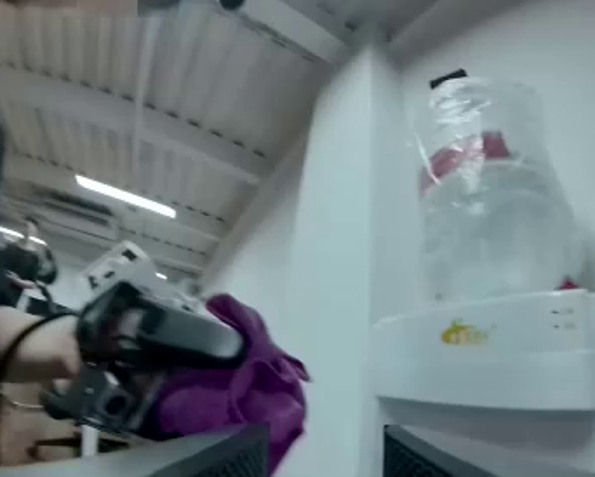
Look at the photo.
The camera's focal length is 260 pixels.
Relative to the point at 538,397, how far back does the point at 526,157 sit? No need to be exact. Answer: 6 inches
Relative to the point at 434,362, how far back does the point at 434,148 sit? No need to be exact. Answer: 7 inches
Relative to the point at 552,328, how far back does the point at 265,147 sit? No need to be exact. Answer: 112 inches
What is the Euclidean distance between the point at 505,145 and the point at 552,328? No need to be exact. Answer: 11 inches
